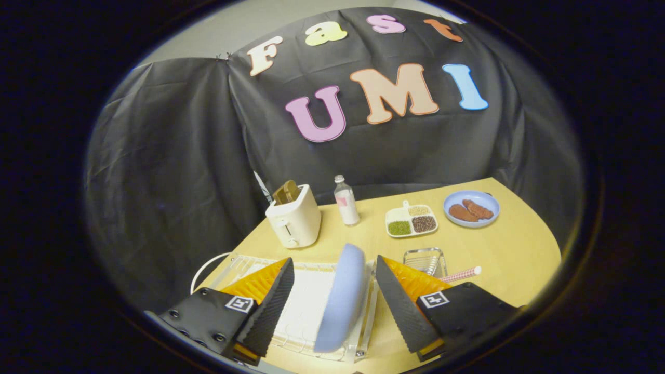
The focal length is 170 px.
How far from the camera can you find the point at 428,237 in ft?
1.389

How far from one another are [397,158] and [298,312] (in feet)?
2.726

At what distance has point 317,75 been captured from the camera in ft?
2.161

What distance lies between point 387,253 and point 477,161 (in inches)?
27.99

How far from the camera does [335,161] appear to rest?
0.904 meters

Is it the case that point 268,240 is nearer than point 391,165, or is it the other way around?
point 268,240

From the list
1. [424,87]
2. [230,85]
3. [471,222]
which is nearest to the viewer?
[471,222]

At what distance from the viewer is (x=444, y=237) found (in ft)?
1.314

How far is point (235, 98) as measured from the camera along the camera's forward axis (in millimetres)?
755

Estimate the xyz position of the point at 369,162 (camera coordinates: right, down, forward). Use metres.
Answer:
(0.168, -0.186, 0.864)

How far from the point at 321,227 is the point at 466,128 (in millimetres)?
869

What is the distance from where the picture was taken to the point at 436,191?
0.662 m

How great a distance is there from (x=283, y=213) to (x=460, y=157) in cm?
84.5

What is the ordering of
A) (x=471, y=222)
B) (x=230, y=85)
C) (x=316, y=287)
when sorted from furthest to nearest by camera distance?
(x=230, y=85) → (x=471, y=222) → (x=316, y=287)

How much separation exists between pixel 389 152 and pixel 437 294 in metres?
0.827

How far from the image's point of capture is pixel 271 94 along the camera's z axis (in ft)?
2.455

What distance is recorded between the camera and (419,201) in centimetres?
62.6

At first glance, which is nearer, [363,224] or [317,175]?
[363,224]

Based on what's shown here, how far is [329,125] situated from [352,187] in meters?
0.412

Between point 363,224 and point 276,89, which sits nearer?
point 363,224

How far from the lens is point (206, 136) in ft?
2.156

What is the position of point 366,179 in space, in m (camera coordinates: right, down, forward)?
(0.159, -0.088, 0.920)

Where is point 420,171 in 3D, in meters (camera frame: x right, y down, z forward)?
(0.432, -0.130, 0.806)
